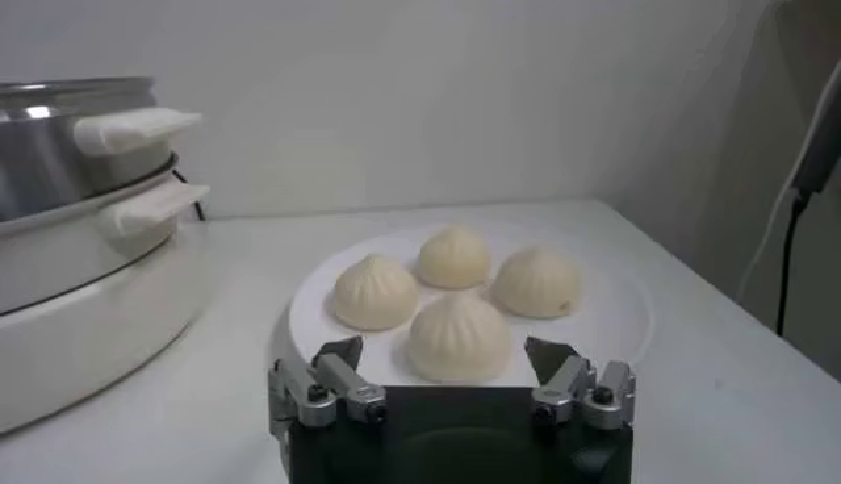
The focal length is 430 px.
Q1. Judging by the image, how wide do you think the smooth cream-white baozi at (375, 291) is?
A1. 2.9 in

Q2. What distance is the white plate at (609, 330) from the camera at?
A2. 14.0 in

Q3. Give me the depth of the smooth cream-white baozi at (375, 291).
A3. 14.5 in

